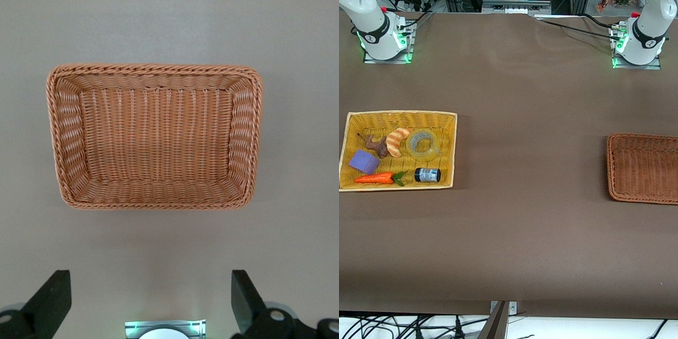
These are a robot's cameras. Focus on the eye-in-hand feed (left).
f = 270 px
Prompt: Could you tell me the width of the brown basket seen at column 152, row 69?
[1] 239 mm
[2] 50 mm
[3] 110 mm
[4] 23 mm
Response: 1

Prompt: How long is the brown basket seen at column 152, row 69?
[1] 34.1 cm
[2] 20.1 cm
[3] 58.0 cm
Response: 1

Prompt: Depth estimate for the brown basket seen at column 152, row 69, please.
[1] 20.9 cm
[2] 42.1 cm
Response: 2

